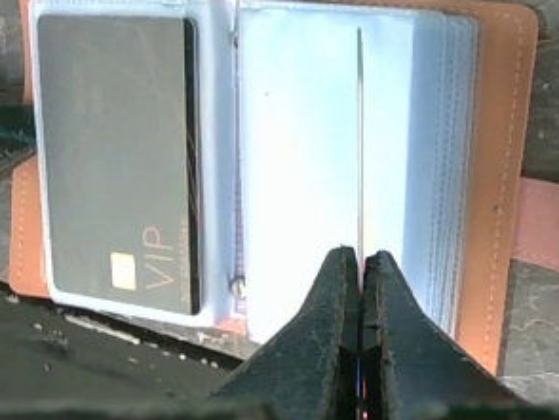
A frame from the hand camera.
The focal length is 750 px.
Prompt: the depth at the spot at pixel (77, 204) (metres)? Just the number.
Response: 0.235

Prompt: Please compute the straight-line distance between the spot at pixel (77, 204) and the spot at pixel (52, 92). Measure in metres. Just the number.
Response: 0.034

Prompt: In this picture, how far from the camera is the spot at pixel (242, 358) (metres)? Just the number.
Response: 0.243

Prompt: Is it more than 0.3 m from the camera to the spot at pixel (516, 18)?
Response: no

